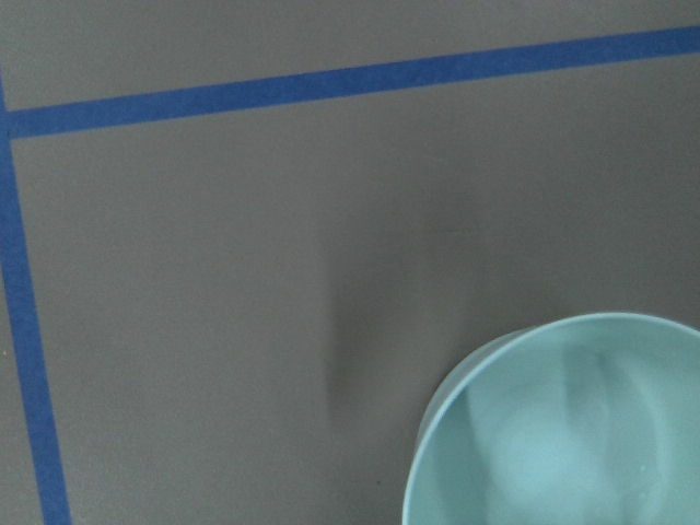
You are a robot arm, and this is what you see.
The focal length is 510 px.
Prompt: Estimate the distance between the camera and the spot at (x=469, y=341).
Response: 19.4 centimetres.

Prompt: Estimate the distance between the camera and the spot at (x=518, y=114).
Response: 19.1 centimetres.

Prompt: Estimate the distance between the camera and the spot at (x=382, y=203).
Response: 19.0 centimetres.

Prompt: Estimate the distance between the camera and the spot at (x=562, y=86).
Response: 19.1 centimetres.

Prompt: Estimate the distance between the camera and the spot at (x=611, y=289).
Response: 19.6 centimetres.

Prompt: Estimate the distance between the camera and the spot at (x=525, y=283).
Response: 19.4 centimetres.

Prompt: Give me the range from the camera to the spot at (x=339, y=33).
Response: It's roughly 18.7 centimetres from the lens.

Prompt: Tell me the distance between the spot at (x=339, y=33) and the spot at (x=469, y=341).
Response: Approximately 12.5 centimetres.

